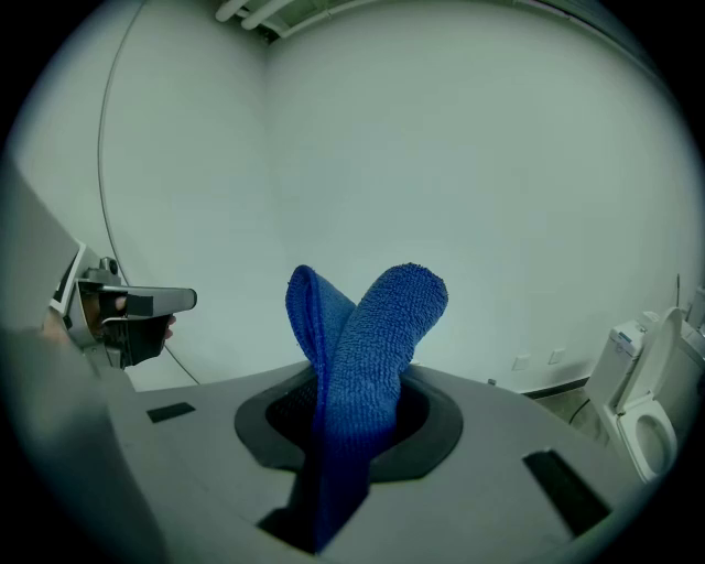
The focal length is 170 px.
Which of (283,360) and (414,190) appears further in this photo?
(283,360)

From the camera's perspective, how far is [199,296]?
0.473 metres

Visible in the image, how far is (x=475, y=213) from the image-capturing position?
564 millimetres

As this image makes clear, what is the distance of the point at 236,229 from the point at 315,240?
1.228 feet

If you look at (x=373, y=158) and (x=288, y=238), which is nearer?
(x=373, y=158)

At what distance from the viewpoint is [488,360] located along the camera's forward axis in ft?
2.358

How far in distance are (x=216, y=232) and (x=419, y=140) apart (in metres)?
0.893

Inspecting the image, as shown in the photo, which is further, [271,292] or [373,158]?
[271,292]

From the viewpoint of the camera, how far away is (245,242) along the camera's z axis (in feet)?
2.175

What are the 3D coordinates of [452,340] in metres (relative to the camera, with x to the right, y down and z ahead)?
(0.510, 0.318, 0.749)

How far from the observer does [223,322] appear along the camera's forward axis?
556 millimetres

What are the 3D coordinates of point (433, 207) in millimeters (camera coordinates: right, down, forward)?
(332, -292, 614)

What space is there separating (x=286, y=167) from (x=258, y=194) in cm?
20.9

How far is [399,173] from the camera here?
615 mm

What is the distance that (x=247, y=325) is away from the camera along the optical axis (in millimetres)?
662

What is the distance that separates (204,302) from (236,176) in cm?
54.8

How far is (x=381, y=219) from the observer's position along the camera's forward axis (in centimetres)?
69.6

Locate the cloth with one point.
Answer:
(369, 342)
